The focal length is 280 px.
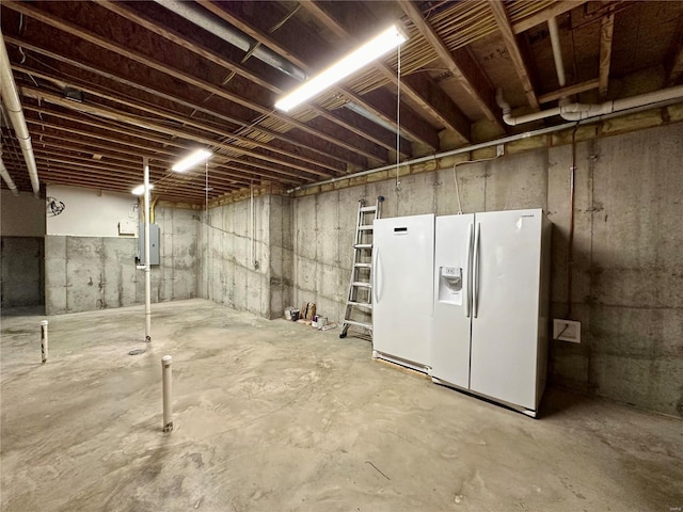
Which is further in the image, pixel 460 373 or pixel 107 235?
pixel 107 235

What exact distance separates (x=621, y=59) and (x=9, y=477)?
228 inches

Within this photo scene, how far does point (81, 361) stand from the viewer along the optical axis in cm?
373

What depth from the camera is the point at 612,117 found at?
277 cm

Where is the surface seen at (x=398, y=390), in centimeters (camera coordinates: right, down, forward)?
(61, 145, 296)

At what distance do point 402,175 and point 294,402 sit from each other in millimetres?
3498

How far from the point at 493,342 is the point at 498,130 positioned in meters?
2.58

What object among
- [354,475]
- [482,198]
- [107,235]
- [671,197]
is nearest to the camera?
[354,475]

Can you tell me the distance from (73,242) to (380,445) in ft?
28.2

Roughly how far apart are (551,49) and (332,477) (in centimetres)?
381

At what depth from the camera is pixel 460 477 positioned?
1.84 meters

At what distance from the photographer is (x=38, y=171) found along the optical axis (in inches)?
211

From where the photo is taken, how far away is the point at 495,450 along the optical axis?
208 cm

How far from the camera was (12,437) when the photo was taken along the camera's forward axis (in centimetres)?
220

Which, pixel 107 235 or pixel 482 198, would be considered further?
pixel 107 235

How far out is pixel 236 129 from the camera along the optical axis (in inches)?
136

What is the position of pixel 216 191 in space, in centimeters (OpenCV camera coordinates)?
(-331, -170, 729)

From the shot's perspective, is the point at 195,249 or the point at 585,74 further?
the point at 195,249

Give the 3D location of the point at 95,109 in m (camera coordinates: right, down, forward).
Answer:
(-2.49, -1.49, 2.80)

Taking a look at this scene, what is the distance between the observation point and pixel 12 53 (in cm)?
220

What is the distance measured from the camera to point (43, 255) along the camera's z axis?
7645 mm

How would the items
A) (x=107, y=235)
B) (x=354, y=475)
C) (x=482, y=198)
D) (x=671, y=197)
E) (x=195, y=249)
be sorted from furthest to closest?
(x=195, y=249) > (x=107, y=235) > (x=482, y=198) > (x=671, y=197) > (x=354, y=475)

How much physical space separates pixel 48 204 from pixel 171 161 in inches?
179
